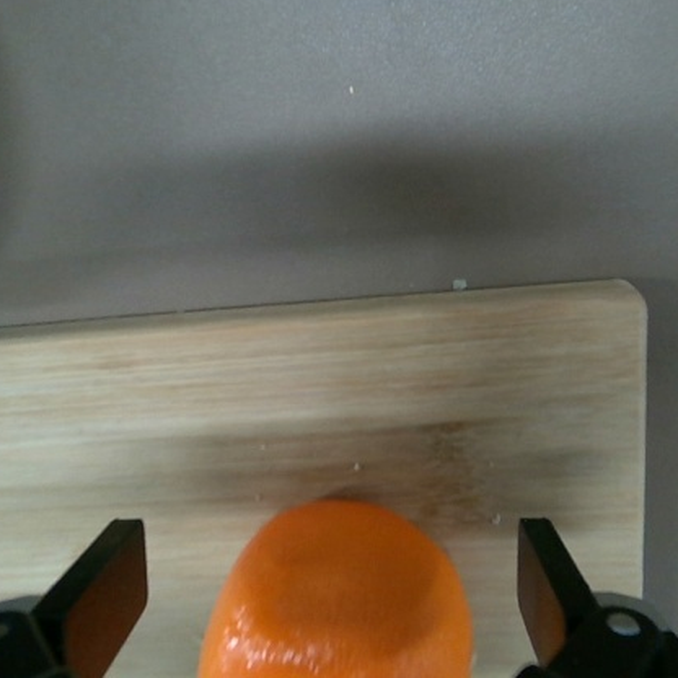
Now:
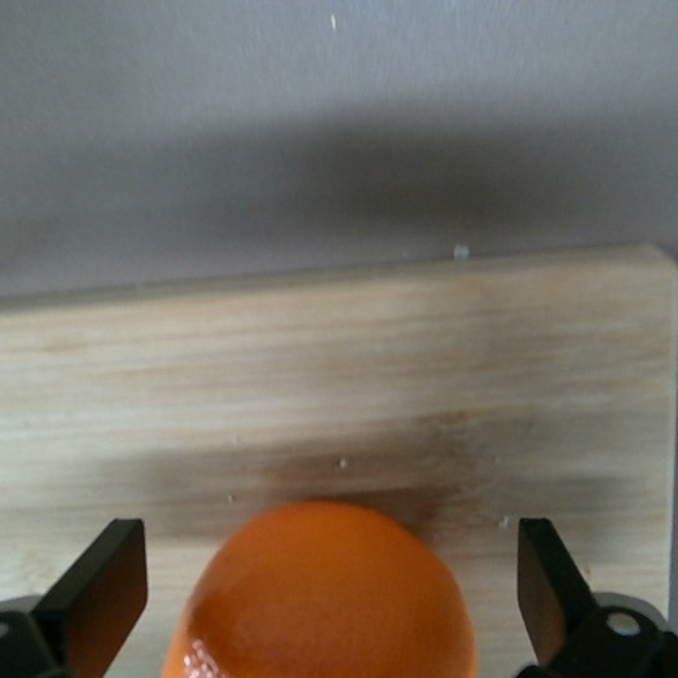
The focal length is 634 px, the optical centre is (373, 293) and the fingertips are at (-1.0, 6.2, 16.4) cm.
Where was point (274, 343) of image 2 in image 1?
[299, 362]
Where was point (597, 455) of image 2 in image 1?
[577, 460]
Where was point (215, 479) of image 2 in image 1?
[246, 480]
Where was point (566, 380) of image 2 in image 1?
[549, 395]
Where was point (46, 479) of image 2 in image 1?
[97, 480]
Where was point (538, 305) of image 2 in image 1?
[525, 331]
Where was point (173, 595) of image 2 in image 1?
[206, 584]
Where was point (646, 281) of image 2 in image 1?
[617, 311]
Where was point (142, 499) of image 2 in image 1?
[180, 497]
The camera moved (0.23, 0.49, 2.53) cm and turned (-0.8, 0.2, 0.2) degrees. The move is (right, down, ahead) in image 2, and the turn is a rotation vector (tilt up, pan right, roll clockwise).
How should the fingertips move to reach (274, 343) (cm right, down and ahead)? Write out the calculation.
Match in image 1: (299, 362)
Lens distortion: small
Corrected for the turn = (299, 362) rotated by (0.8, -0.2, -0.2) degrees = (297, 353)
Disparity in x = 297 - 274 = 23 px
Pixels from centre = 297 - 373 = -76 px
Depth = (focal length * move right - pixels from centre * move ahead) / disparity = (634 * 0.23 - (-76) * 2.53) / 23 = (145.82 - (-192.28)) / 23 = 338.1 / 23 = 14.7 cm
Right of the camera = (x - centre x) * depth / focal length = (274 - 373) * 14.7 / 634 = -2.3 cm
Down from the camera = (y - centre y) * depth / focal length = (343 - 293) * 14.7 / 634 = 1.2 cm
From the fingertips = (right, down, depth) - fingertips = (-2.3, 1.2, 14.7) - (-1.0, 6.2, 16.4) = (-1.3, -5.0, -1.7) cm
Between the fingers? no
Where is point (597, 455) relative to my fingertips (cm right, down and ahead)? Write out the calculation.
Match in image 1: (577, 460)
Lens distortion: small
Corrected for the turn = (577, 460) rotated by (0.8, -0.2, -0.2) degrees = (574, 450)
Disparity in x = 574 - 597 = -23 px
Pixels from centre = 574 - 373 = 201 px
Depth = (focal length * move right - pixels from centre * move ahead) / disparity = (634 * 0.23 - 201 * 2.53) / (-23) = (145.82 - 508.53) / (-23) = -362.71 / (-23) = 15.8 cm
Right of the camera = (x - centre x) * depth / focal length = (597 - 373) * 15.8 / 634 = 5.6 cm
Down from the camera = (y - centre y) * depth / focal length = (455 - 293) * 15.8 / 634 = 4.0 cm
From the fingertips = (right, down, depth) - fingertips = (5.6, 4.0, 15.8) - (-1.0, 6.2, 16.4) = (6.6, -2.2, -0.6) cm
Between the fingers? no
